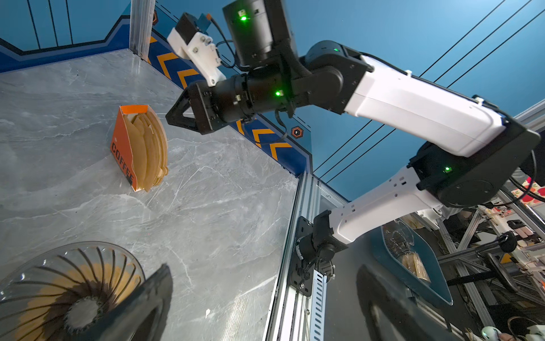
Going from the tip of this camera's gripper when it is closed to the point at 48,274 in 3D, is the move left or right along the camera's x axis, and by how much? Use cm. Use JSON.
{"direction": "left", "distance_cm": 20.1}

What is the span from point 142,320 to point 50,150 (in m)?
0.463

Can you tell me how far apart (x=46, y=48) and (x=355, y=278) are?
1001 millimetres

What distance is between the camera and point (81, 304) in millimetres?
215

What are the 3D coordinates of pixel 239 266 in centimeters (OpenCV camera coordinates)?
(-5.7, 20.7, 42.5)

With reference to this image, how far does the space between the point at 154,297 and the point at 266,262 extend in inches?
16.63

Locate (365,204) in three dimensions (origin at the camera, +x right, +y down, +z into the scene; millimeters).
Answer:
(199, 70, 378)

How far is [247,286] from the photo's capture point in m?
0.410

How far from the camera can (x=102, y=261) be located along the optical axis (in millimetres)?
201

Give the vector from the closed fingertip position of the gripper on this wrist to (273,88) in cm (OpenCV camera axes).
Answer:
(1.2, -14.4, 15.0)

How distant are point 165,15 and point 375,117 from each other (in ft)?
2.269

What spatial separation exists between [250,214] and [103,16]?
650 mm

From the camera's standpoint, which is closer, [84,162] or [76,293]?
[76,293]

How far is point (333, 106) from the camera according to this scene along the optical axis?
0.775 ft

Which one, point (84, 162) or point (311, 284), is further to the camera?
point (311, 284)

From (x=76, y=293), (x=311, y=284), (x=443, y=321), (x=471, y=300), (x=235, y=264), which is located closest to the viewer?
(x=76, y=293)

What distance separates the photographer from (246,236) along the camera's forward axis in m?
0.475

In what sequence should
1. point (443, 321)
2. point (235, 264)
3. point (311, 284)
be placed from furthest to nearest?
point (443, 321) > point (311, 284) > point (235, 264)

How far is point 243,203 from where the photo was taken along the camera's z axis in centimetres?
52.5

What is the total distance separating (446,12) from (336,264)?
64.6 cm

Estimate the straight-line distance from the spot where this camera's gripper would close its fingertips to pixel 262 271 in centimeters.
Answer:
39.6

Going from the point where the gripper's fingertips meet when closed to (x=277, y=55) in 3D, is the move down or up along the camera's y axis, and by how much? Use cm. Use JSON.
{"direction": "up", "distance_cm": 17.4}

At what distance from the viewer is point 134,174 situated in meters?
0.372

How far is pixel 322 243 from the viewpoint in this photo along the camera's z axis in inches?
17.48

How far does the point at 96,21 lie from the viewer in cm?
51.4

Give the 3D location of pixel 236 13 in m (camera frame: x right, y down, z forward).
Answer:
(-0.031, -0.152, 0.202)

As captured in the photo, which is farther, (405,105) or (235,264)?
(235,264)
